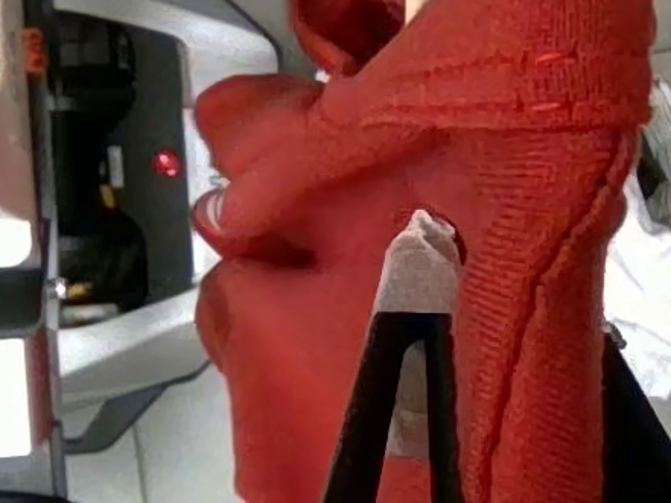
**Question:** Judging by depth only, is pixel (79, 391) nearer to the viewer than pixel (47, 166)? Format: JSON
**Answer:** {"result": false}

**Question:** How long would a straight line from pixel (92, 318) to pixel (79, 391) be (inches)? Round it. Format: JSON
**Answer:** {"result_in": 3}

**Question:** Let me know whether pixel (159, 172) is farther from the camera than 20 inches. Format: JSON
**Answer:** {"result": true}

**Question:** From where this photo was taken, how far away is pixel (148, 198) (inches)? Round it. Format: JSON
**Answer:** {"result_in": 41}

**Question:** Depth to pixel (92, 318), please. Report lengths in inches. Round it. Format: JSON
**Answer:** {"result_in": 42}

